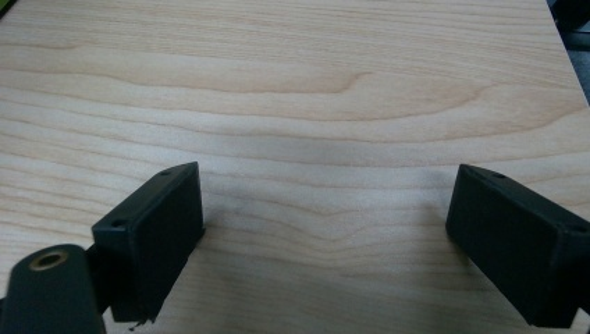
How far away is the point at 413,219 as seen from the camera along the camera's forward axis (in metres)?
0.101

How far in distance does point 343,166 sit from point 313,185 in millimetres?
13

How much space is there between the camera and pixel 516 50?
0.138 m

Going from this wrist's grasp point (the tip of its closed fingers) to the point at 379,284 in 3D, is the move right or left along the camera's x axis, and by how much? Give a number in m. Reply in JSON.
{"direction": "right", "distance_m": 0.017}

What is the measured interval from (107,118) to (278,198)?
0.257 feet

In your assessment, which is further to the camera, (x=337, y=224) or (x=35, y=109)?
(x=35, y=109)

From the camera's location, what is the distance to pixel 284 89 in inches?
5.03

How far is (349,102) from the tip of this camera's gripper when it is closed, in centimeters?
4.0

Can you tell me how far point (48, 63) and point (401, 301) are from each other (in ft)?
0.573

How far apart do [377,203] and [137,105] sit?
0.104 m

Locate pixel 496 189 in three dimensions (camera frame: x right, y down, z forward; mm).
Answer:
(48, 5, 72)

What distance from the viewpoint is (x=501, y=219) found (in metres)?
0.070

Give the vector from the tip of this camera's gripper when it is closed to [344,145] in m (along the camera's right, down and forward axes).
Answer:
(0.010, -0.017, 0.003)

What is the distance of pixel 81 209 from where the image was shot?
0.104m

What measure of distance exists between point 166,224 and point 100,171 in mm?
60

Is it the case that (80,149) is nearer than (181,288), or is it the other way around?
(181,288)

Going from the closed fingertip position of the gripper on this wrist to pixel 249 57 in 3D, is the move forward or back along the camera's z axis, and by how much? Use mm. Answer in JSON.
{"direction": "forward", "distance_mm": 24}

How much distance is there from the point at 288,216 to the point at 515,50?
13.0 centimetres

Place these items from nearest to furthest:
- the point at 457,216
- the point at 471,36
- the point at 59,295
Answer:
1. the point at 59,295
2. the point at 457,216
3. the point at 471,36

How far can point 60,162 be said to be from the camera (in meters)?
0.113

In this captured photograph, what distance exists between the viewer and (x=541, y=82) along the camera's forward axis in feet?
0.422

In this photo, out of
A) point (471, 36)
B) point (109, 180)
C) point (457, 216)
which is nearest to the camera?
point (457, 216)

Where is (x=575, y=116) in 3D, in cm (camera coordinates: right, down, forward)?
(11.3, -2.1, 12.0)

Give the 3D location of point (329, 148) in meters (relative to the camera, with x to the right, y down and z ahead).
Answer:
(0.013, -0.007, 0.114)

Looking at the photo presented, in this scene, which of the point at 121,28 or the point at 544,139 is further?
the point at 121,28

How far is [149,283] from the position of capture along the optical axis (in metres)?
0.063

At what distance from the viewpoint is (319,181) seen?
4.26 inches
